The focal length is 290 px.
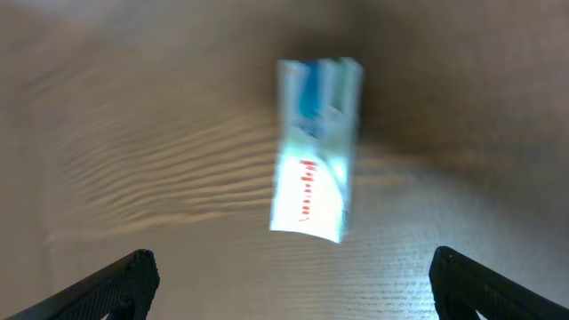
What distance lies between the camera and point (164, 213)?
295 millimetres

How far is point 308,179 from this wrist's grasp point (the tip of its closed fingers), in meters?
0.104

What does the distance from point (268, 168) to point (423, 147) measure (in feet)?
0.394

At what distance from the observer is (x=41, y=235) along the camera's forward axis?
15.29 inches

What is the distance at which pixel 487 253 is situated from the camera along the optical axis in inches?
7.17

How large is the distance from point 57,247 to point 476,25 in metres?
0.505

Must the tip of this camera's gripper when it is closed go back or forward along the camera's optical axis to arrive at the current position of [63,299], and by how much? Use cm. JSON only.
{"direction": "back", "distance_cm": 3.3}

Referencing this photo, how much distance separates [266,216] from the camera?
0.247m

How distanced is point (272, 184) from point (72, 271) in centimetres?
30.9

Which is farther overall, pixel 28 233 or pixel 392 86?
pixel 28 233

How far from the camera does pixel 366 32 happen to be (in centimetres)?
21.1

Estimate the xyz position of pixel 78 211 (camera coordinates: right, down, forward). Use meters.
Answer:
(-0.258, 0.063, 0.354)

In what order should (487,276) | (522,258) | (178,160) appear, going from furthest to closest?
(178,160) > (522,258) > (487,276)

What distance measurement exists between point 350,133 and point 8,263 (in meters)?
0.536

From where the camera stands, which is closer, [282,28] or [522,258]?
[522,258]

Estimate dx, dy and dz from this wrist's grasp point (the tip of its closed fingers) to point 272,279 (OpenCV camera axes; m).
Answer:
(-0.011, 0.067, 0.150)

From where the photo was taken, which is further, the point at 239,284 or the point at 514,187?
the point at 239,284

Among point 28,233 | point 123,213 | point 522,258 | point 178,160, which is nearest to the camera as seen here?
point 522,258

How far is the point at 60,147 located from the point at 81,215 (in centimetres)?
9.6

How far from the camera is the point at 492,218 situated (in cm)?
18.1

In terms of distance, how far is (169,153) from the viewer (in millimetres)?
292

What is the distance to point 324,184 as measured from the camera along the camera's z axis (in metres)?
0.195

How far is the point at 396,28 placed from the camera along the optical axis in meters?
0.203

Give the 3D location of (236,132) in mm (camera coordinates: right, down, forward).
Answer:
(-45, -26, 258)

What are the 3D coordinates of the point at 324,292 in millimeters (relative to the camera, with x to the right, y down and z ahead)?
(30, 104, 226)

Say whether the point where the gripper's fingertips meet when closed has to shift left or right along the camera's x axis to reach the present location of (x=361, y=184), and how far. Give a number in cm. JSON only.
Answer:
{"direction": "right", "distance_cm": 5.6}

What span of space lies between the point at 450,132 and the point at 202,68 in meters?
0.217
